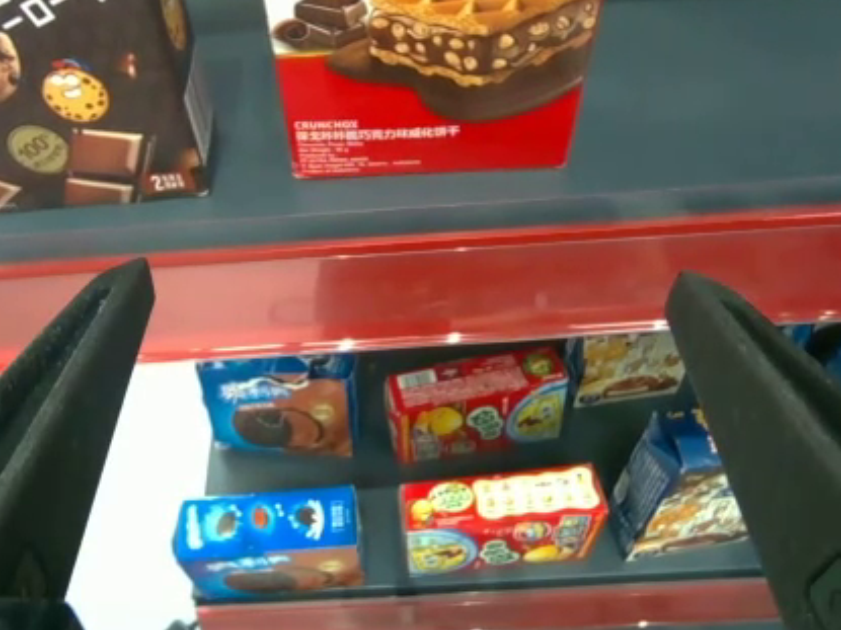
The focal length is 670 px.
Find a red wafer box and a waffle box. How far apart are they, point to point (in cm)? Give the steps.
Red wafer box: at (485, 521), depth ≈ 43.5 cm
Waffle box: at (25, 47), depth ≈ 16.5 cm
Difference in the image plane ≈ 25.9 cm
Depth difference = 43.5 - 16.5 = 27.0 cm
Distance = sqrt(difference in the image plane^2 + depth difference^2) = sqrt(25.9^2 + 27.0^2) = 37.4 cm
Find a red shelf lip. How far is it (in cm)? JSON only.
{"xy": [724, 600], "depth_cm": 49.0}
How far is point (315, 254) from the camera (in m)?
0.20
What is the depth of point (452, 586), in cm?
47.9
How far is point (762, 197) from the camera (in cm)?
19.9
